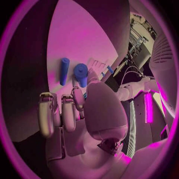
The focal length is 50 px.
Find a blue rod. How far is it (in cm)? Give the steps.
Location: (63, 71)
Endpoints: (61, 85), (65, 57)
Apparent span = √((65 − 61)² + (85 − 57)²) = 28 px
Real span ≈ 4.8 cm
Depth = focal length × real span / apparent span = 50 × 4.8 / 28 = 8.6 cm
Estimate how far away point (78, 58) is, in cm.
10.2
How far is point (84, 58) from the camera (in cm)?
11.5
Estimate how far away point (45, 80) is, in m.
0.082
